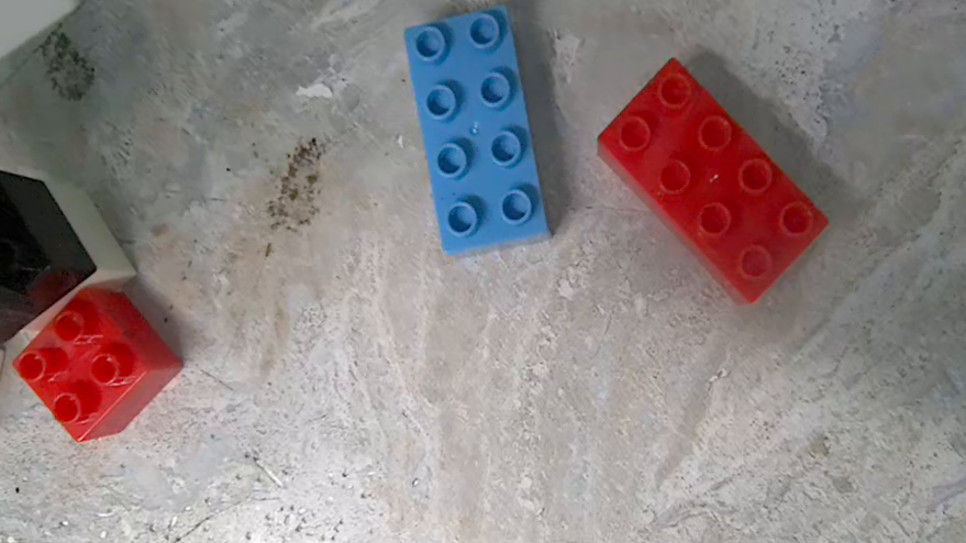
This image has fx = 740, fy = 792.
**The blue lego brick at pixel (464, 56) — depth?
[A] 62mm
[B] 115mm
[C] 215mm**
C

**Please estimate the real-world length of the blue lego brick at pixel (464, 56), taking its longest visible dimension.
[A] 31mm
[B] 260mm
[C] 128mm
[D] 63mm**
D

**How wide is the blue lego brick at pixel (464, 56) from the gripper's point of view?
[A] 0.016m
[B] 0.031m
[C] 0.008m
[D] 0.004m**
B

